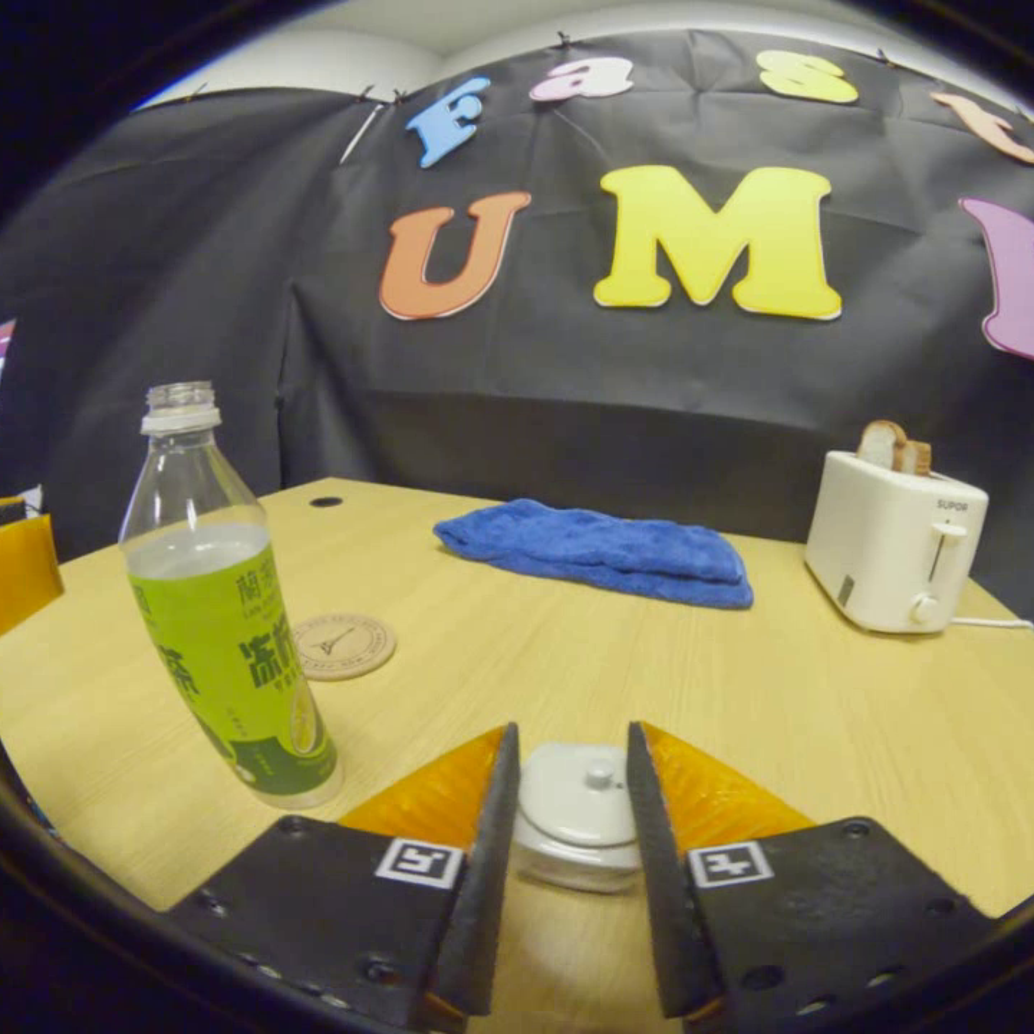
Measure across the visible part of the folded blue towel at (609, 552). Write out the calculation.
Real span ≈ 35.2 cm
Edges: (434, 525), (745, 573)
Span in pixels = sqrt((745 - 434)^2 + (573 - 525)^2) = 315 px
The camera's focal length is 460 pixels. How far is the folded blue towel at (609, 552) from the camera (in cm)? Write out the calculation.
Distance = focal length * real span / span in pixels = 460 * 35.2 / 315 = 51.4 cm
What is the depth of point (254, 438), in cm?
78.7
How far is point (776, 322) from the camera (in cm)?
52.2
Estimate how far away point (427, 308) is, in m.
0.70
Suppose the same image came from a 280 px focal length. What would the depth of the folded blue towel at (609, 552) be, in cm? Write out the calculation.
Distance = focal length * real span / span in pixels = 280 * 35.2 / 315 = 31.3 cm
